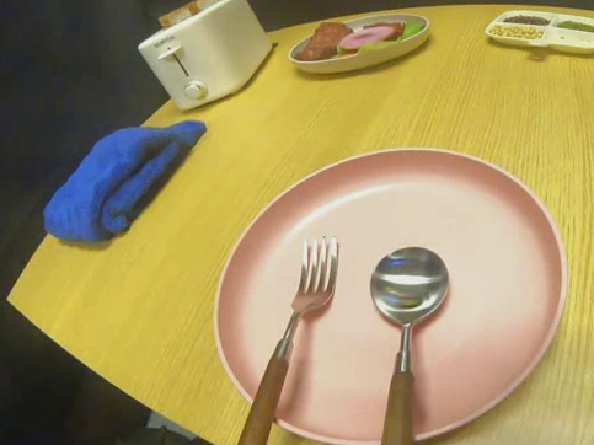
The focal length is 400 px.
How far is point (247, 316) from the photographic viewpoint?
0.243m

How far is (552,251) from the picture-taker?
0.171 m

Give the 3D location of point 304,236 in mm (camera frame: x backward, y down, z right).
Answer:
(-274, 11, 5)

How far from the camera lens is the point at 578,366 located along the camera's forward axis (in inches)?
5.71

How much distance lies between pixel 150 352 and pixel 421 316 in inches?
7.92

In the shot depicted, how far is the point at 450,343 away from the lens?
18.1 centimetres

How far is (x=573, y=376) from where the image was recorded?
0.469 feet

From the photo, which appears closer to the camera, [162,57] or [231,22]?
[162,57]

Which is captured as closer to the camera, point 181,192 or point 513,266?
point 513,266

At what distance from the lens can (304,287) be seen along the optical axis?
0.796ft

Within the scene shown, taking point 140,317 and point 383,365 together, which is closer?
point 383,365

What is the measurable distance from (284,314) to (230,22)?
0.514 metres

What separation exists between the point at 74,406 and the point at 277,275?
811 mm

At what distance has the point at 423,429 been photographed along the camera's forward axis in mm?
146

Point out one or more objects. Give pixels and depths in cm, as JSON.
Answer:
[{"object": "pink plate", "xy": [488, 245], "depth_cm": 20.8}]

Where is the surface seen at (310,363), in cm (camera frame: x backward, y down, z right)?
(-21.0, 8.8, 0.5)

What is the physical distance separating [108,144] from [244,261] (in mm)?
322

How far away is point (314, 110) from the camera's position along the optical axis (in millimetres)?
426
